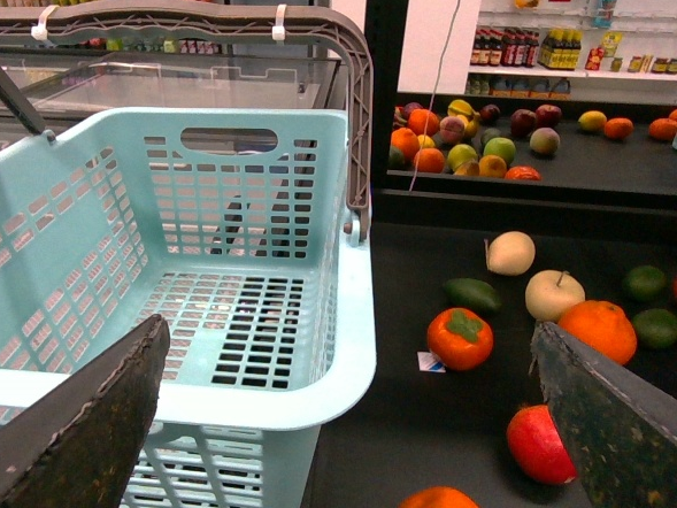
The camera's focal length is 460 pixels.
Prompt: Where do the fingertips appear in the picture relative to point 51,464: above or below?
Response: Above.

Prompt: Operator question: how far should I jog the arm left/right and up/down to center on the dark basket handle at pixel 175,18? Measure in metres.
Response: left 0.09; up 0.05

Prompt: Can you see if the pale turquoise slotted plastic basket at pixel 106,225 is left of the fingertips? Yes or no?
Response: Yes.

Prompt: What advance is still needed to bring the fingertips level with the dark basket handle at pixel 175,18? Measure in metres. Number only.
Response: 0.23

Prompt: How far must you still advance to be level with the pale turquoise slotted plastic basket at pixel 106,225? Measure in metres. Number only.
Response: 0.35

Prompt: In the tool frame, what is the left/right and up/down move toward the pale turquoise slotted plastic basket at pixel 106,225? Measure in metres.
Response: left 0.22; down 0.16

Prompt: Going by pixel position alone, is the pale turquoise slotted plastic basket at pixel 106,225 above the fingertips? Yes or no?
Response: Yes.

